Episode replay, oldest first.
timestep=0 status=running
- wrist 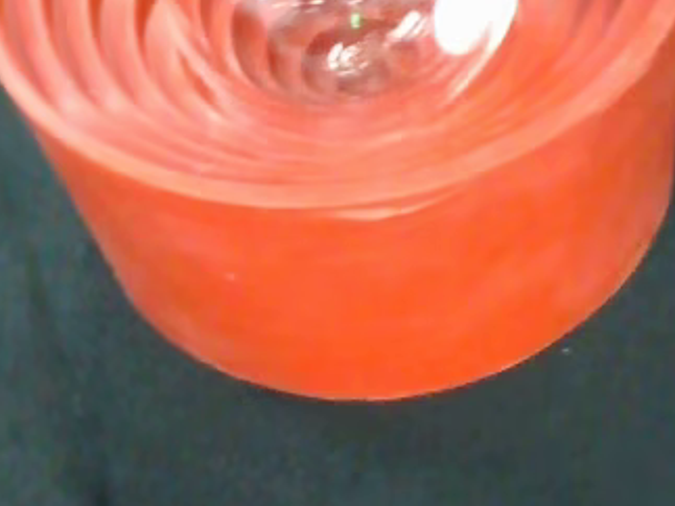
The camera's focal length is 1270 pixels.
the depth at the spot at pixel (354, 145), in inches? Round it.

6 inches

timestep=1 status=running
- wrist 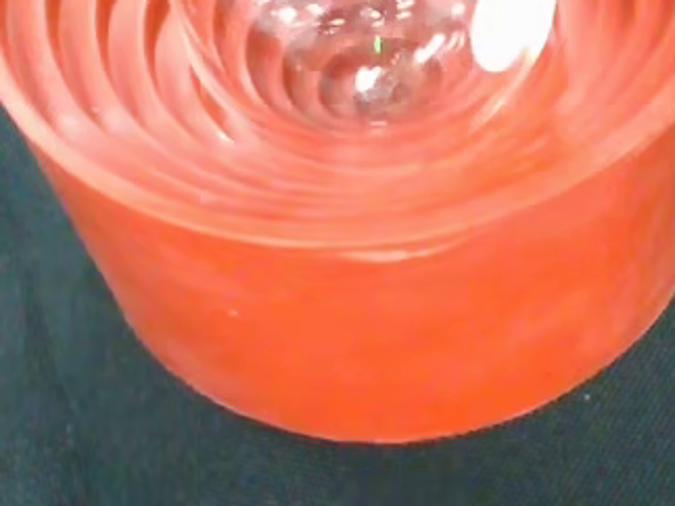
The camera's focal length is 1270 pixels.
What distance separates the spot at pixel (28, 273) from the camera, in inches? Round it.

8 inches

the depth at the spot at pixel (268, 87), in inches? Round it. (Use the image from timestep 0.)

7 inches

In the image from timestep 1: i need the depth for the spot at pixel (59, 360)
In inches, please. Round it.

7 inches

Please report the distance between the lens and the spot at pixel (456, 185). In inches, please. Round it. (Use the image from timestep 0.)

6 inches

